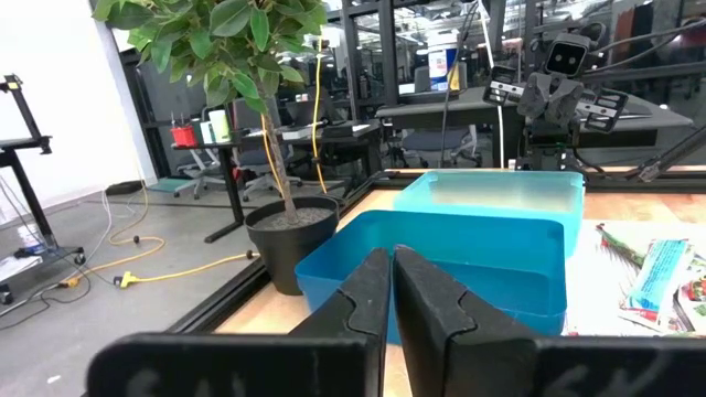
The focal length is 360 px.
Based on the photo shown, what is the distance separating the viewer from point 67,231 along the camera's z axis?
12.051 feet

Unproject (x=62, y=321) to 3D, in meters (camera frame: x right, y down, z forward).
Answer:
(-1.812, 0.735, 2.177)

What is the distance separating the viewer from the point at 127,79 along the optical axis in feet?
13.096

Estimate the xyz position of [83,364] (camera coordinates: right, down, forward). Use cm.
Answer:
(-136.9, 81.4, 177.2)

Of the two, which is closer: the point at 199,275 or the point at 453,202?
the point at 453,202

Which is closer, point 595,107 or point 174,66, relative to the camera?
point 174,66

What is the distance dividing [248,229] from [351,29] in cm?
269.2

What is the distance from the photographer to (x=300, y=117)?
3.033 metres

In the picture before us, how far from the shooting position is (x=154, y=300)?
89.19 inches

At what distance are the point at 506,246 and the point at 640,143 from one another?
72.1 cm

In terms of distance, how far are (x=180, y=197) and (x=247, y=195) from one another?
1.021m

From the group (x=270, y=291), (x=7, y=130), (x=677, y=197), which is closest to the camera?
(x=270, y=291)

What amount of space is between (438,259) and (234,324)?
275mm

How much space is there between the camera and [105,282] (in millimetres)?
2599

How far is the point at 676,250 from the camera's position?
0.376 metres

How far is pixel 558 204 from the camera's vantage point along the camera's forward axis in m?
0.590

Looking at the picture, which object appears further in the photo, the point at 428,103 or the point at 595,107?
the point at 428,103

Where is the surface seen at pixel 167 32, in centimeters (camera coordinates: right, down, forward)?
(-17.6, -15.8, 32.9)

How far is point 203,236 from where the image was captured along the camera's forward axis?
3216 mm

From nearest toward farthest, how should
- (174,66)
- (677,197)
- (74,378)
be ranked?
(174,66) < (677,197) < (74,378)

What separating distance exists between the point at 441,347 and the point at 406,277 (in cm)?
2.3

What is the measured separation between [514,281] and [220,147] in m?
2.477

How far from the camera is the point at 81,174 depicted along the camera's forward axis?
3756 mm
